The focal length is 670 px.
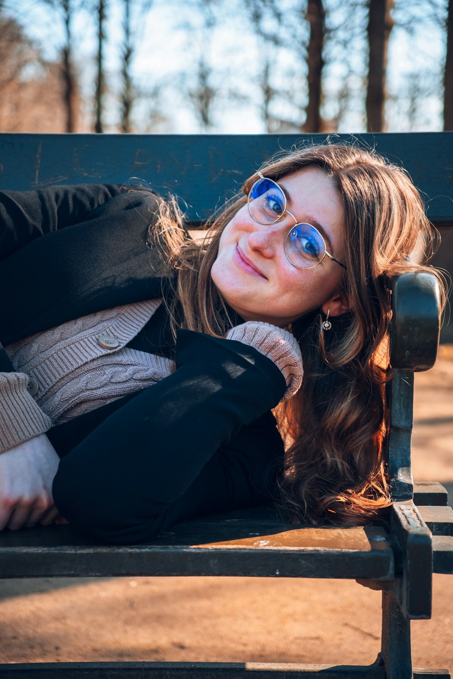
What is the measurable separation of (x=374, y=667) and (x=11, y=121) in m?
18.9

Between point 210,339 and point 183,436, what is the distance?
27cm

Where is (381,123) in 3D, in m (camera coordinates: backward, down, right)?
(-7.39, -2.39, 1.71)

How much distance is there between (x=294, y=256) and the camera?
1.64 m

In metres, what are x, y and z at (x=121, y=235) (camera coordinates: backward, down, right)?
(-1.83, -0.29, -0.29)

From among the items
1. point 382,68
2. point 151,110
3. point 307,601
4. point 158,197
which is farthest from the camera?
point 151,110

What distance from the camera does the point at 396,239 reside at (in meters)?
1.73

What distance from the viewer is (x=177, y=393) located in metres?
1.37

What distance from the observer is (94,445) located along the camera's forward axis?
52.7 inches

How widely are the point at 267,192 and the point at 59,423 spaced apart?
78 centimetres

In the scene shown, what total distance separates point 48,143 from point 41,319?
0.87m

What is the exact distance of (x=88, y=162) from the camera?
2.27 metres

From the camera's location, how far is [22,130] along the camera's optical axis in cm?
1864

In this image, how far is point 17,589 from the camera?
2.47m

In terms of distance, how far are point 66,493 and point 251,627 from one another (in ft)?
3.96

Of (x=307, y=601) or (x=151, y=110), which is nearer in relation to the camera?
(x=307, y=601)

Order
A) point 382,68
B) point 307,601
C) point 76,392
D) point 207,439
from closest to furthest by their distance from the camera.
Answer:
point 207,439 → point 76,392 → point 307,601 → point 382,68

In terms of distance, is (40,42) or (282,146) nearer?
(282,146)

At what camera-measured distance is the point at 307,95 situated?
895 centimetres

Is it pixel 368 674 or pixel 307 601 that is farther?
pixel 307 601

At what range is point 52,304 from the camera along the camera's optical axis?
1684mm

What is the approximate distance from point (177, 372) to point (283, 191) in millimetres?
573

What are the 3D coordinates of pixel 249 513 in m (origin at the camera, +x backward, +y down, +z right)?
(-1.54, 0.40, 0.05)
